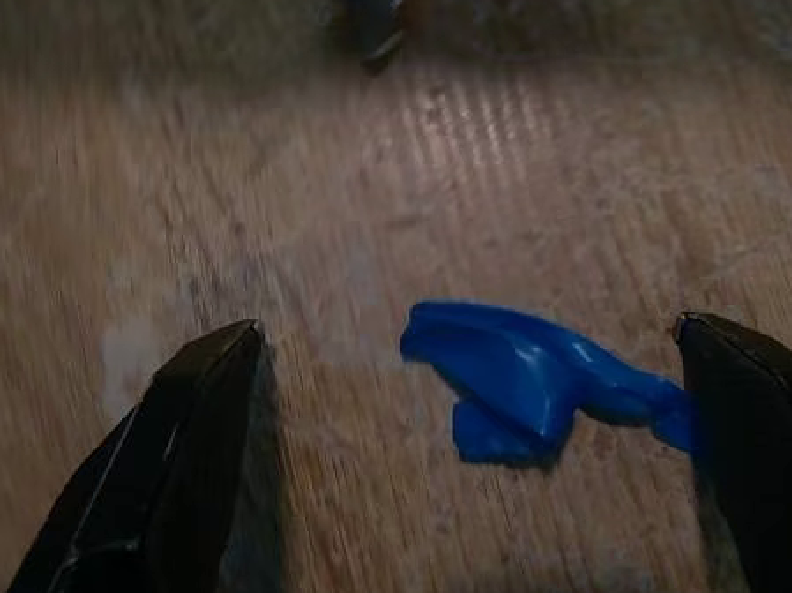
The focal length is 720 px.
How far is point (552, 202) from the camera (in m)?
0.117
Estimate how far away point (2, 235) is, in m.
0.127
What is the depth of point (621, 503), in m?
0.107
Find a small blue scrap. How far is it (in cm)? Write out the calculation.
Location: (519, 371)
Edge pixels: (546, 322), (546, 463)
Span in the image = 463 - 322 = 141 px
Physical span ~ 2.2 cm
Distance = focal length * physical span / span in the image = 720 * 2.2 / 141 = 11.2 cm
